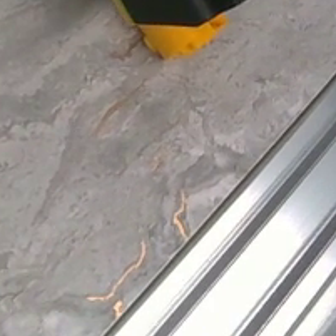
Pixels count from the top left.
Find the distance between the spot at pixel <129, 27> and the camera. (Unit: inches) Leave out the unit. 12
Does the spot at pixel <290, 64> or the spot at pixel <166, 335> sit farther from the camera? spot at pixel <290, 64>
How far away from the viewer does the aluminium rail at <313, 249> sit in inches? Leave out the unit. 13
